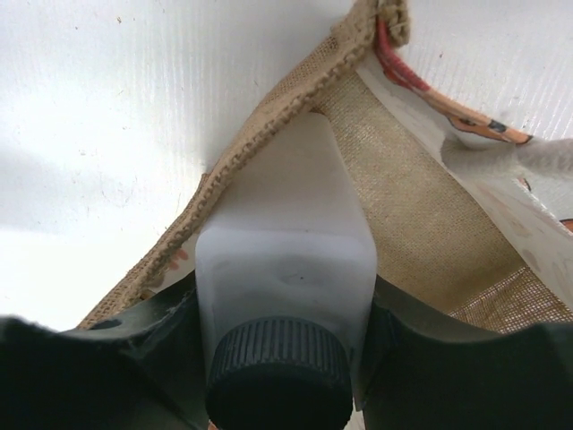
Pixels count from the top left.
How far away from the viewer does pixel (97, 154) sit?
The camera sees pixel (97, 154) at a depth of 0.254 m.
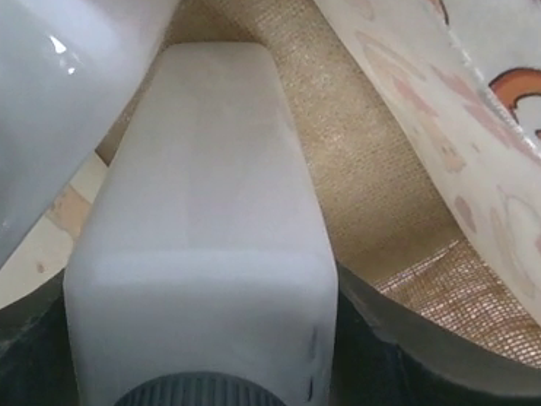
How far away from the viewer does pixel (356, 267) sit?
The camera sees pixel (356, 267) at a depth of 0.286 m.
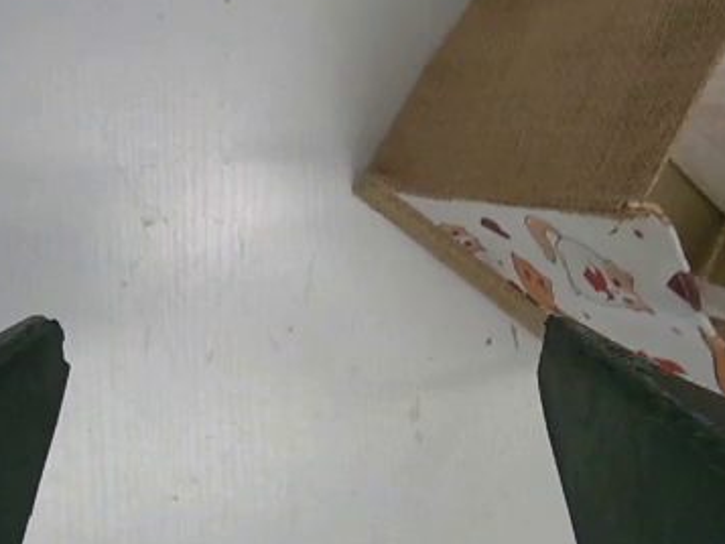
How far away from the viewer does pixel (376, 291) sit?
The camera sees pixel (376, 291) at a depth of 0.371 m.
